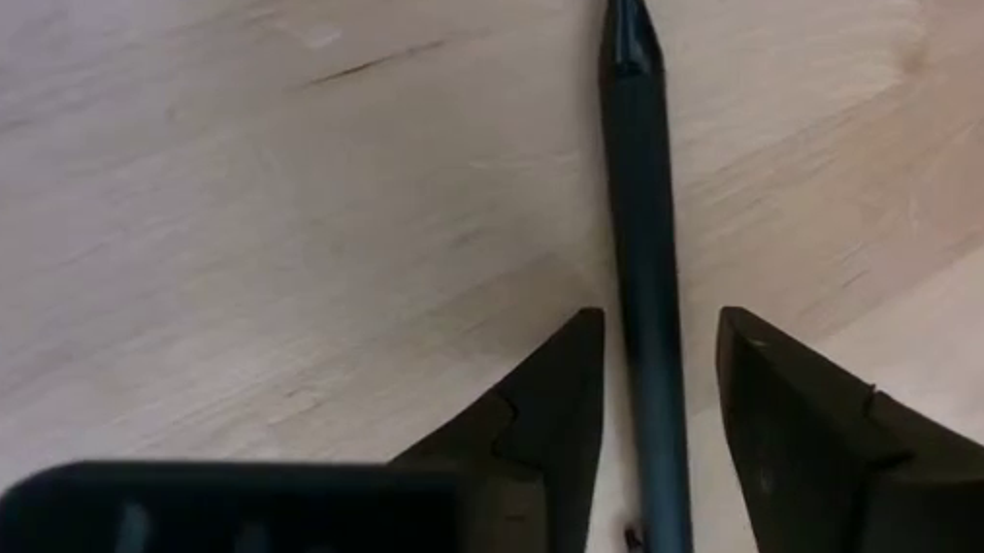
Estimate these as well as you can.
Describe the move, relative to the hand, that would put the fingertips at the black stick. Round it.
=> 0 cm to the left, 3 cm up and 2 cm back in the gripper frame.
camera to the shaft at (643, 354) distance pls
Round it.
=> Approximately 8 cm.
